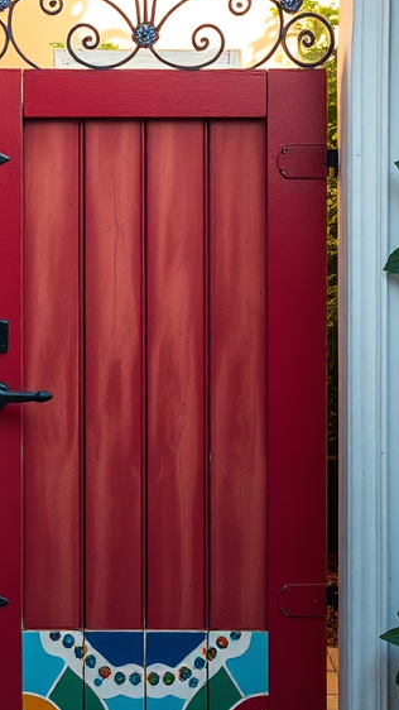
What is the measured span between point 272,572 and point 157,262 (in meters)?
1.01

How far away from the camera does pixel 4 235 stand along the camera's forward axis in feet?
11.3

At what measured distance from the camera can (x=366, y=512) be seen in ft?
11.1

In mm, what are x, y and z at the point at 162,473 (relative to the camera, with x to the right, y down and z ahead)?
(-115, 360, 3547)

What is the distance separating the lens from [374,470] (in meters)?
3.37

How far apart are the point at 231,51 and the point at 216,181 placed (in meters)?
2.19

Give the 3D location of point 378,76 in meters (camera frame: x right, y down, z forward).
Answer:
(0.51, -0.80, 3.29)

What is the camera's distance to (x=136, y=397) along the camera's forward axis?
3.53 meters

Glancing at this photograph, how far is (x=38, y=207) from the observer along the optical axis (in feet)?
11.4

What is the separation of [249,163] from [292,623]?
1.41 meters

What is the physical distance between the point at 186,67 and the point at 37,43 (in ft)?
8.10

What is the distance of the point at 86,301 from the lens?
350 cm

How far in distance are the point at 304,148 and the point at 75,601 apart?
155cm

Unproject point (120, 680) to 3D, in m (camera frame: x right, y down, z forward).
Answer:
(-0.24, 0.99, 3.57)

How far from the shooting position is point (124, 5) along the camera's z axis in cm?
601

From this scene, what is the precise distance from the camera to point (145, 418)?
3534mm

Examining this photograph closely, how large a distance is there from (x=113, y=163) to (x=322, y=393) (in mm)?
946

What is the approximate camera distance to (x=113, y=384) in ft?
11.6
